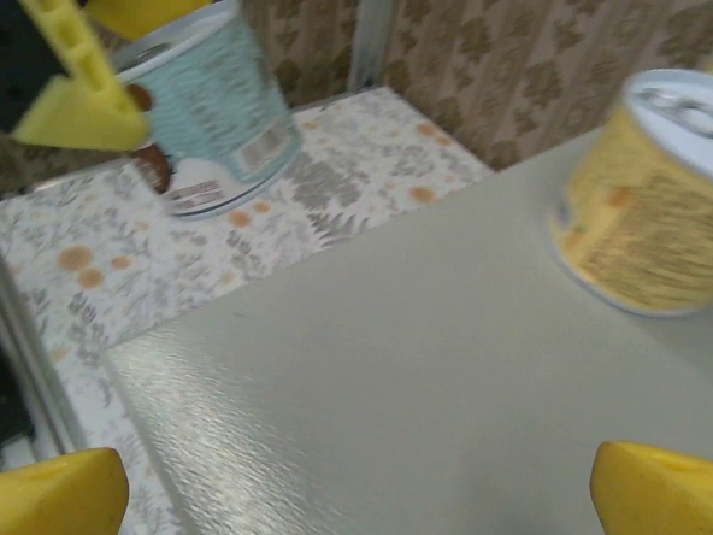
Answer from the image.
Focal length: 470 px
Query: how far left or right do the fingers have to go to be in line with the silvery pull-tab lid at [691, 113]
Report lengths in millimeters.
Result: right by 120 mm
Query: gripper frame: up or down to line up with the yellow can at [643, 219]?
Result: up
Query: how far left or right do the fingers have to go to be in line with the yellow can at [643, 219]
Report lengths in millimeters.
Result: right by 99 mm
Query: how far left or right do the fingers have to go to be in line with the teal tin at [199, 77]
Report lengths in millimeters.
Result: left by 57 mm
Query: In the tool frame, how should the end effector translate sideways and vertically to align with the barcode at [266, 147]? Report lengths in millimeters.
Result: left by 37 mm and up by 42 mm
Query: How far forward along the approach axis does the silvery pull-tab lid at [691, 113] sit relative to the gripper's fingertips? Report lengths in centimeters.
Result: ~10.6 cm
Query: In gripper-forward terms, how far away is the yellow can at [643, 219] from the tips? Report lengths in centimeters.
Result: ~8.4 cm
